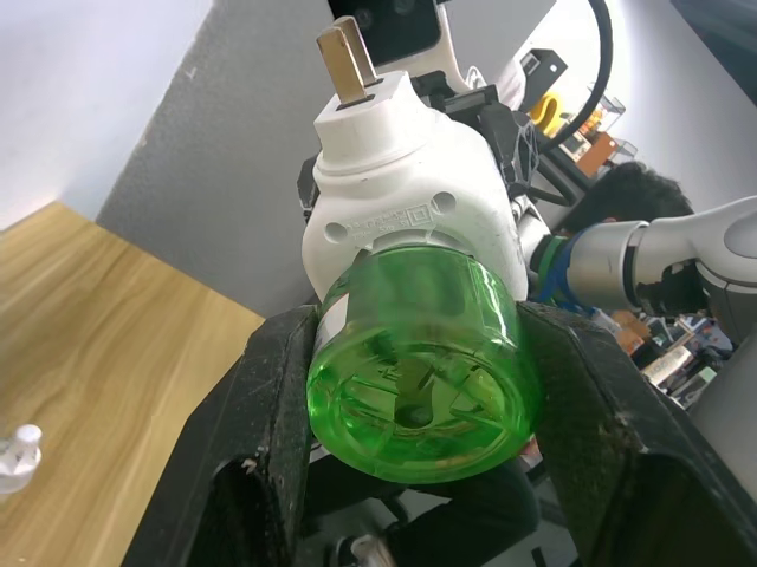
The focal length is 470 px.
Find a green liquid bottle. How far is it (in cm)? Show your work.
Pixel: (424, 390)
Edges: (379, 253), (447, 480)
Size in the image = √((447 − 379)² + (480 − 253)²) = 237 px
Physical size ≈ 4.5 cm
Distance = focal length × physical size ÷ size in the image = 470 × 4.5 ÷ 237 = 8.9 cm
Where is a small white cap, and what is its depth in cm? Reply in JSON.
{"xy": [19, 451], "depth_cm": 26.9}
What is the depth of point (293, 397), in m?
0.07
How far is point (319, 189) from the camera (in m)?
0.11
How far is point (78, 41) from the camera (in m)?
0.36
